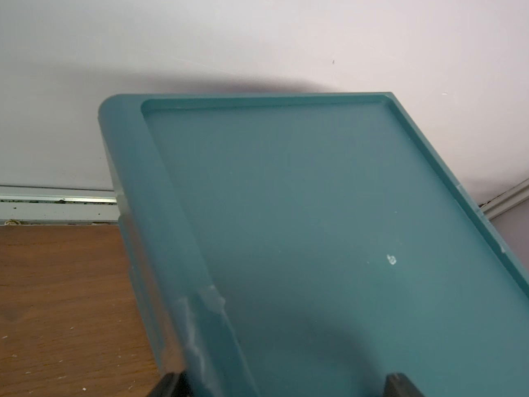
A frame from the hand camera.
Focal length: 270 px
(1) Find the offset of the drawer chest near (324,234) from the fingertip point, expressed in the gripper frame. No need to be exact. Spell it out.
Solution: right: two centimetres, then up: two centimetres, then forward: five centimetres
